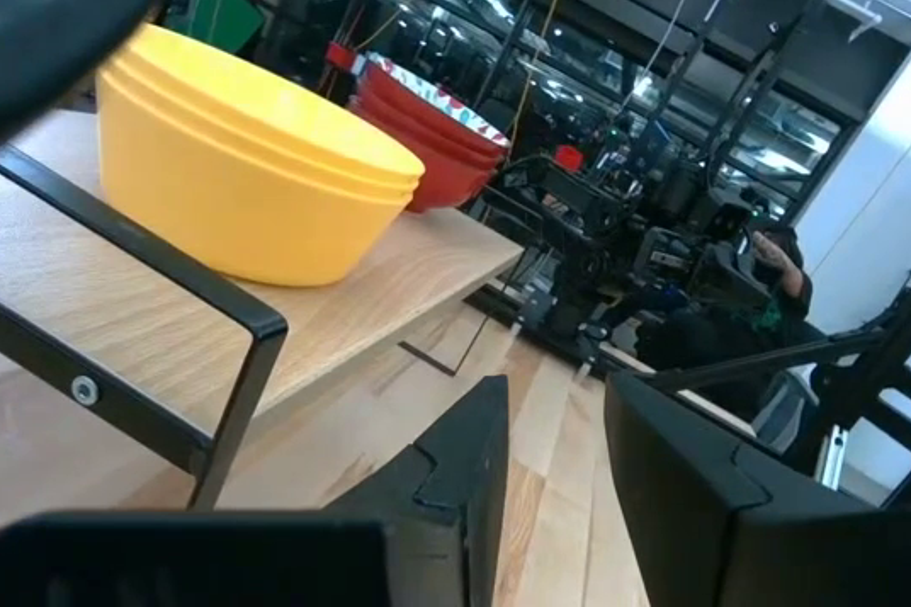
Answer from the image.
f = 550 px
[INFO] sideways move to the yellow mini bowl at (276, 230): Left 8.9 cm.
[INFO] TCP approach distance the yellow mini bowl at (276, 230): 8.3 cm.
